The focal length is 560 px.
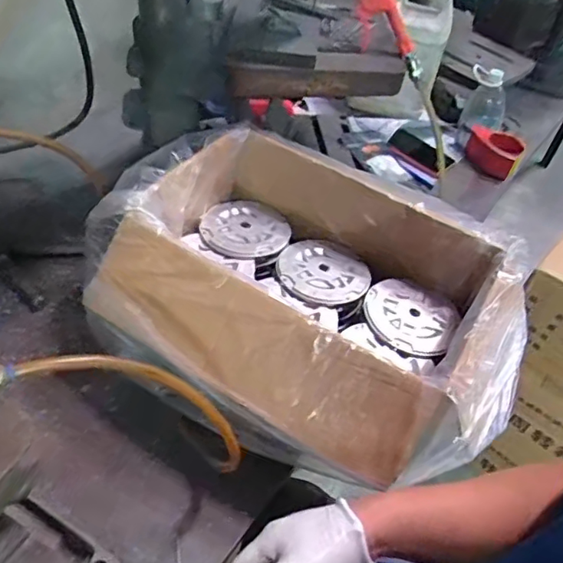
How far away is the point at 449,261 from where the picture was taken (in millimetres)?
802

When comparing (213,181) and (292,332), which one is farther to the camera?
(213,181)

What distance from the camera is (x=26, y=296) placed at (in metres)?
0.857

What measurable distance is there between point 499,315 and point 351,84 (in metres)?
0.393

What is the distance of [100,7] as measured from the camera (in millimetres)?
1225

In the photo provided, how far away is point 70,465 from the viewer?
0.702 meters

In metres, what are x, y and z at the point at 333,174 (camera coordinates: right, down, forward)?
(0.072, -0.150, 0.786)

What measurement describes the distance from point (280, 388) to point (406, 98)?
2.637ft

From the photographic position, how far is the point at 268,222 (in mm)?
866

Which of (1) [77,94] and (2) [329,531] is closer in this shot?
(2) [329,531]

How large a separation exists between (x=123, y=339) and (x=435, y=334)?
1.327 feet

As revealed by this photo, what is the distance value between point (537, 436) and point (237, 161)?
0.856 metres

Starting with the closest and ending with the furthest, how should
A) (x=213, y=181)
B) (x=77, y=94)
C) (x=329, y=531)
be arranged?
(x=329, y=531)
(x=213, y=181)
(x=77, y=94)

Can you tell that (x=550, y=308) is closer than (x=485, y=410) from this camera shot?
No

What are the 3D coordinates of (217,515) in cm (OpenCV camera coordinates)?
(-7.7, 28.2, 67.6)

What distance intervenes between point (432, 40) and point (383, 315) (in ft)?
2.003

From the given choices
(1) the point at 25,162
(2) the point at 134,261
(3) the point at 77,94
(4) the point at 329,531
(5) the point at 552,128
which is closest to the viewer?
(4) the point at 329,531

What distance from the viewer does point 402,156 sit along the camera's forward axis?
1.122 meters

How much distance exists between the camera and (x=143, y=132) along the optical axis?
3.269 feet

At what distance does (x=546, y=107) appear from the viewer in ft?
5.439

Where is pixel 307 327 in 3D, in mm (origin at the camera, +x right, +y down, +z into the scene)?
(27, 49, 602)

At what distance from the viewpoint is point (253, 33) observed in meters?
0.779

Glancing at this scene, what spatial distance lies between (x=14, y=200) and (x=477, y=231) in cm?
78.2
